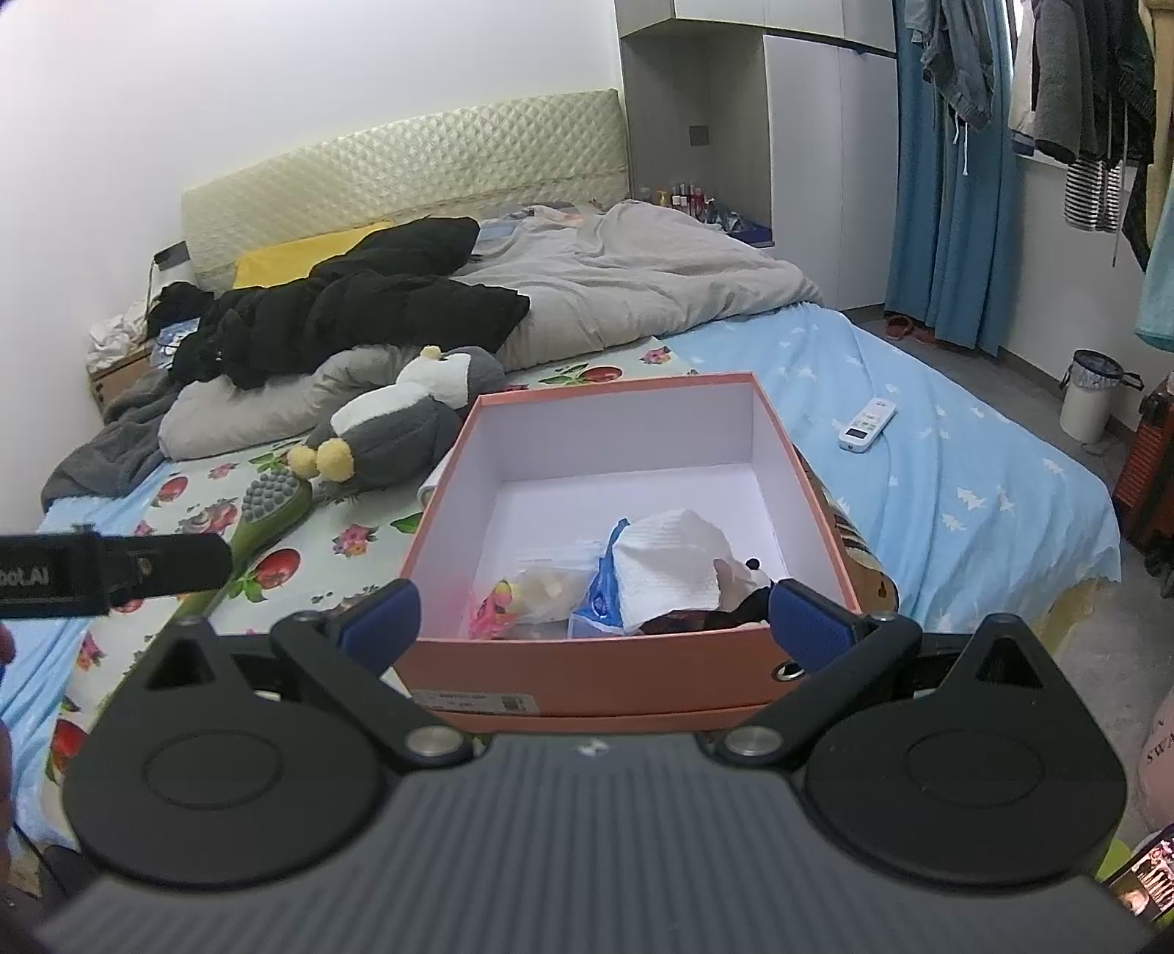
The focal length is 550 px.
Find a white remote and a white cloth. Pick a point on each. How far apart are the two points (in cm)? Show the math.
White remote: at (866, 424), depth ≈ 63.0 cm
White cloth: at (672, 569), depth ≈ 38.1 cm
Offset in the image plane ≈ 31.4 cm
Depth offset = 63.0 − 38.1 = 24.9 cm
Total distance = √(offset in the image plane² + depth offset²) = √(31.4² + 24.9²) = 40.1 cm
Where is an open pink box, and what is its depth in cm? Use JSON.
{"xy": [587, 668], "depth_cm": 30.4}
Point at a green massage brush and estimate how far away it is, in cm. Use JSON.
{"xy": [271, 505], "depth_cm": 58.8}
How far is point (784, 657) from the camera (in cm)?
29.5
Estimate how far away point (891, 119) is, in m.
1.737
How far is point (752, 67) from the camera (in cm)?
158.1
